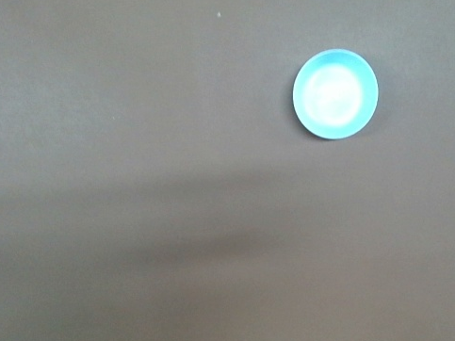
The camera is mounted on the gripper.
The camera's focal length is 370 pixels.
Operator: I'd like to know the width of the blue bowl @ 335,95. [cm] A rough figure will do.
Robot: Approximately 12 cm.
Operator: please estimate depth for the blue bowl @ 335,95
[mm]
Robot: Approximately 548 mm.
